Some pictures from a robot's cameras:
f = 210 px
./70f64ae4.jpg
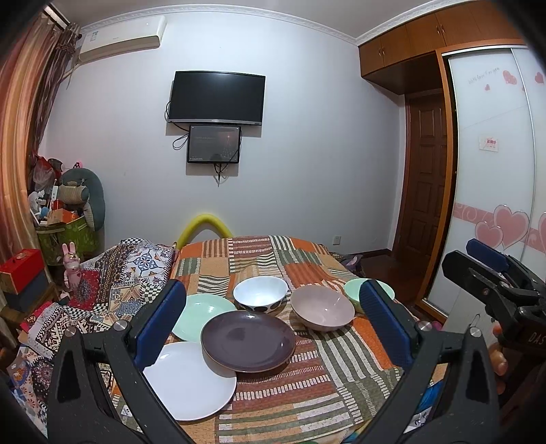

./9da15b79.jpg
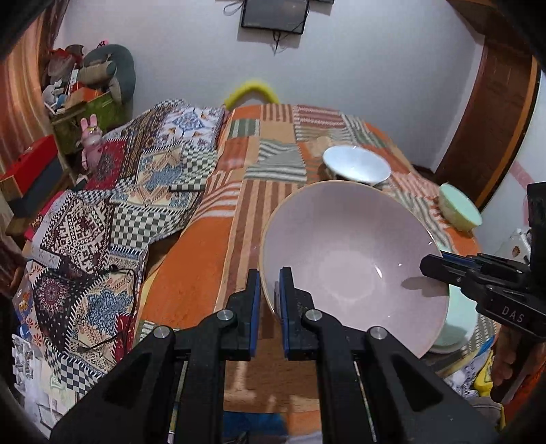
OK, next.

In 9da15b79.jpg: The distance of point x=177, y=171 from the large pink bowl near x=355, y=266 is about 521 millimeters.
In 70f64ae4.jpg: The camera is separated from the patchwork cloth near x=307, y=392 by 258 millimeters.
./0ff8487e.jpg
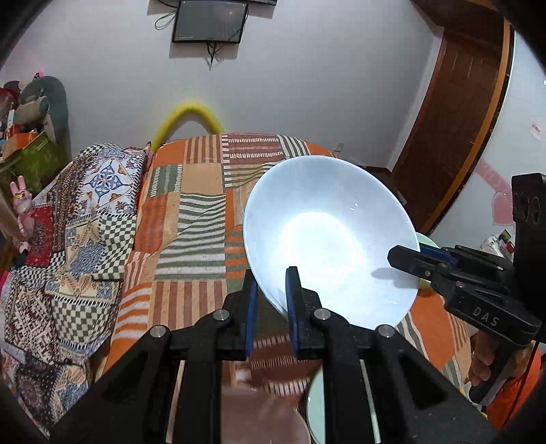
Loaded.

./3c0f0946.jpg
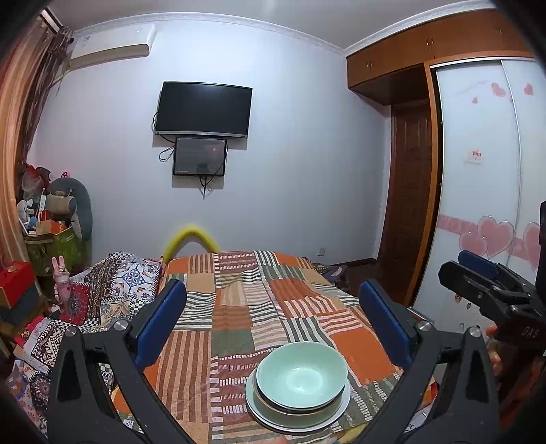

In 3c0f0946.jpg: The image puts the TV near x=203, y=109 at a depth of 1366 millimeters.
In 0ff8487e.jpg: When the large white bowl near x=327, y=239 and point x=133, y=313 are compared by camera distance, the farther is point x=133, y=313.
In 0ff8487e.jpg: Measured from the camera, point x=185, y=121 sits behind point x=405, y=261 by 1026 millimeters.
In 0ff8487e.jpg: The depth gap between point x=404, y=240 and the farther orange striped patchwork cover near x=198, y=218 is 311 millimeters.
